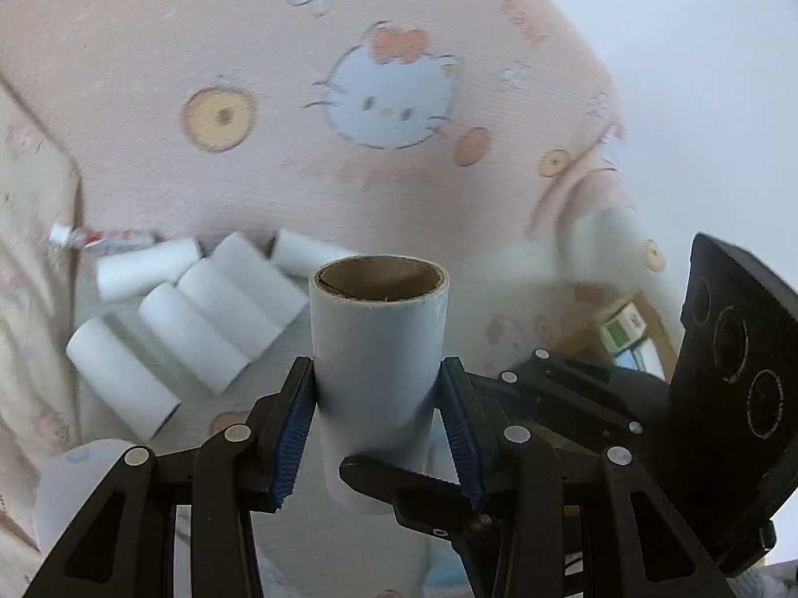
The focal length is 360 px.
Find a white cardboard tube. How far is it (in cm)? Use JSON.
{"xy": [378, 312], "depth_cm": 9.8}
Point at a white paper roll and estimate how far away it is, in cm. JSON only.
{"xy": [141, 401], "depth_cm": 20.8}
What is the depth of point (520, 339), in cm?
54.8
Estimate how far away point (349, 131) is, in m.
0.384
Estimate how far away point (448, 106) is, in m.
0.431
